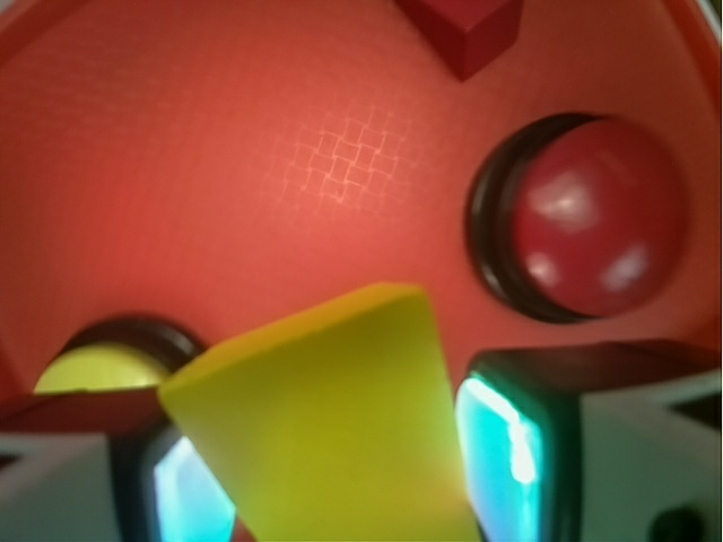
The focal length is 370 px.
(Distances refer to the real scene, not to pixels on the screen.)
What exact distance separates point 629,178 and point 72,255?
0.758 feet

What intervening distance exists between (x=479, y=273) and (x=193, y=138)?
0.14m

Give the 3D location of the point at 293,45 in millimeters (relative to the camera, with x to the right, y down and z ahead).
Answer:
(-21, -97, 153)

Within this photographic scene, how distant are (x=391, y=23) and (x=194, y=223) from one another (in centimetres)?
12.0

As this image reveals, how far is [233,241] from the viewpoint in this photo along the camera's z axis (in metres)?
0.17

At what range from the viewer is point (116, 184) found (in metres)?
0.16

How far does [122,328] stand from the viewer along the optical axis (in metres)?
0.16

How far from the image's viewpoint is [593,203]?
0.12 meters

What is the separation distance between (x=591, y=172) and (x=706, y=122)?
0.332 ft

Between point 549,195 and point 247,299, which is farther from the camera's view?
point 247,299

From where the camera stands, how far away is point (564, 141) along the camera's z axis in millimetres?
124

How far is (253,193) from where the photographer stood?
0.16 metres

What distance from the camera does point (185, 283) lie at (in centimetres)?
16.7

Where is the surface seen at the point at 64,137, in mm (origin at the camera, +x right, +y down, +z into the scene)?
(-127, -64, 160)

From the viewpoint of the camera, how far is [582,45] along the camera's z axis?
0.498 ft

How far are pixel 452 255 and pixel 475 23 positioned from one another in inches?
3.51

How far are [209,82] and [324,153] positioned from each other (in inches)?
2.29

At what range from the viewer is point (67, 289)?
6.64 inches

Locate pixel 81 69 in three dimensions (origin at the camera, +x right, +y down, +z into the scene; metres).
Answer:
(-0.118, -0.094, 0.156)
